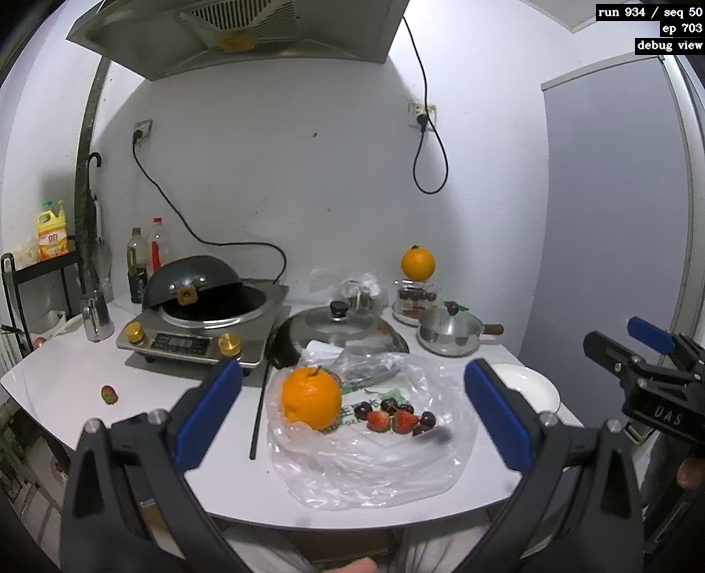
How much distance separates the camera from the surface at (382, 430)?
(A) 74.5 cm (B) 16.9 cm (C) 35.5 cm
(C) 35.5 cm
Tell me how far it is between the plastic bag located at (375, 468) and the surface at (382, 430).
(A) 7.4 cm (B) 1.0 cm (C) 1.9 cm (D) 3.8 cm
(A) 7.4 cm
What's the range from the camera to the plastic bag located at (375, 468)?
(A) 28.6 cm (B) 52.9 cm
(A) 28.6 cm
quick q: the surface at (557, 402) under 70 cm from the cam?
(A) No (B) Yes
(B) Yes
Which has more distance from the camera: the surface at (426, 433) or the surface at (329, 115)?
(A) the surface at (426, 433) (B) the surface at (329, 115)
(B) the surface at (329, 115)
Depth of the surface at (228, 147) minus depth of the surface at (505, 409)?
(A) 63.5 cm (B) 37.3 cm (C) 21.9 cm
(A) 63.5 cm
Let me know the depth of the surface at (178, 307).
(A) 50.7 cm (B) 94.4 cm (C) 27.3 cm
(A) 50.7 cm
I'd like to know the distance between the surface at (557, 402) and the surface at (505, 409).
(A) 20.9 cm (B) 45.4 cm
(B) 45.4 cm
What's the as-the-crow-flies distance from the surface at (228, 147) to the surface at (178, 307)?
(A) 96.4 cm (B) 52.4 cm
(B) 52.4 cm
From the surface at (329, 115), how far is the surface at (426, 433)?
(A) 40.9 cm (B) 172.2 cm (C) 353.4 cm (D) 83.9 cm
(D) 83.9 cm
